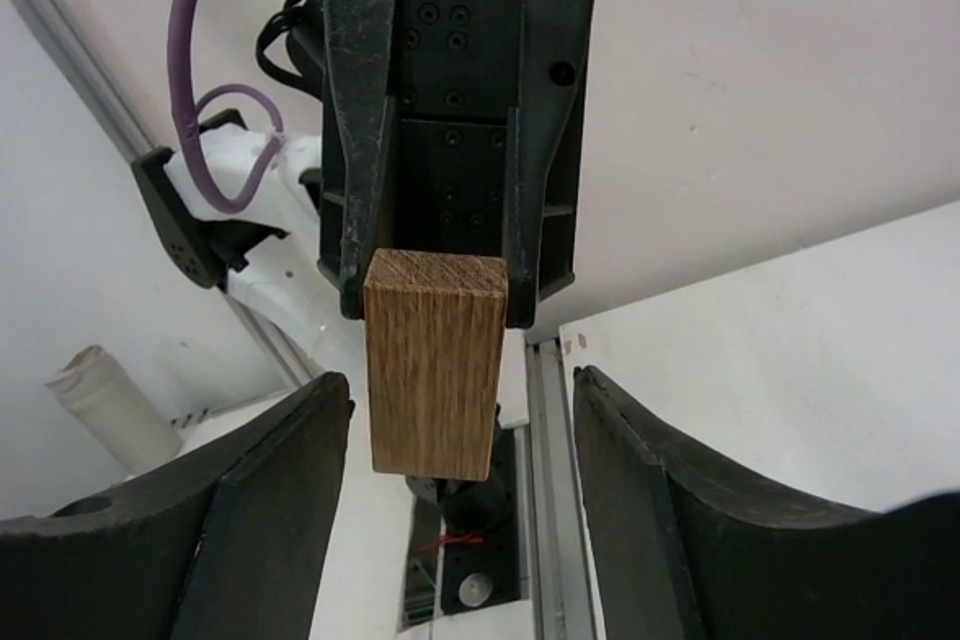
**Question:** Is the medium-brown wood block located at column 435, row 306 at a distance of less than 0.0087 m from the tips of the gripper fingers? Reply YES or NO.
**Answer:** NO

